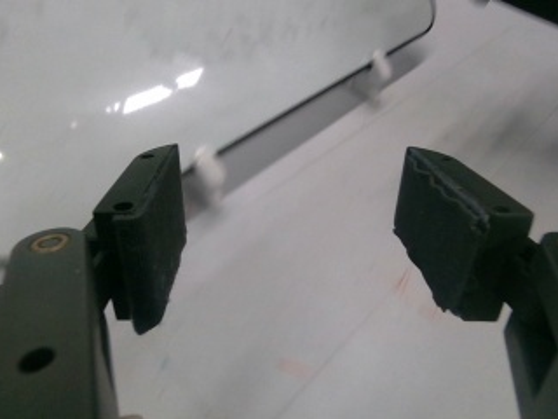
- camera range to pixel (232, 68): 21.8 cm
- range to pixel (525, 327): 7.4 cm
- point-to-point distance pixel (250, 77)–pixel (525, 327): 19.3 cm
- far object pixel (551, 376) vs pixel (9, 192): pixel (9, 192)
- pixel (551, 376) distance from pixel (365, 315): 13.8 cm
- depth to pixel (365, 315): 19.7 cm
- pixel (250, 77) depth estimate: 22.5 cm
